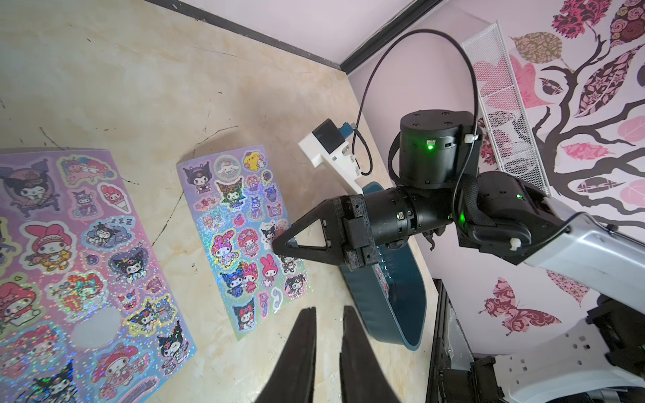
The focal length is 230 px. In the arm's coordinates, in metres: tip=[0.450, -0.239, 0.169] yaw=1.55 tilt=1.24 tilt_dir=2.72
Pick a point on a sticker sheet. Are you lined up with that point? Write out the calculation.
Sticker sheet: pixel (95, 336)
Going straight down, the gripper lands at: (182, 337)
Offset right in the picture ≈ -0.053 m
Offset up in the picture ≈ -0.002 m
Picture right, in the arm's axes = (cos(yaw), sin(yaw)) = (cos(1.55), sin(1.55)) = (0.021, 1.000)
Picture up, in the arm's axes = (-sin(yaw), cos(yaw)) = (-1.000, 0.021)
Move = offset right * picture right + offset up * picture up = -0.053 * (0.021, 1.000) + (-0.002) * (-1.000, 0.021) = (0.001, -0.053) m
Goal = tip + move = (0.450, -0.239) + (0.001, -0.053) = (0.451, -0.292) m
Length of the move = sqrt(0.001^2 + (-0.053)^2) = 0.053 m
Lined up (within 0.02 m)? 0.053 >= 0.02, so no
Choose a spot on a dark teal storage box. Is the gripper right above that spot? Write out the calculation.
Dark teal storage box: pixel (393, 316)
Going straight down, the gripper lands at: (182, 337)
Offset right in the picture ≈ 0.250 m
Offset up in the picture ≈ 0.030 m
Picture right, in the arm's axes = (cos(yaw), sin(yaw)) = (cos(1.55), sin(1.55)) = (0.021, 1.000)
Picture up, in the arm's axes = (-sin(yaw), cos(yaw)) = (-1.000, 0.021)
Move = offset right * picture right + offset up * picture up = 0.250 * (0.021, 1.000) + 0.030 * (-1.000, 0.021) = (-0.025, 0.251) m
Goal = tip + move = (0.450, -0.239) + (-0.025, 0.251) = (0.425, 0.012) m
Length of the move = sqrt((-0.025)^2 + 0.251^2) = 0.252 m
Lined up (within 0.02 m)? 0.252 >= 0.02, so no
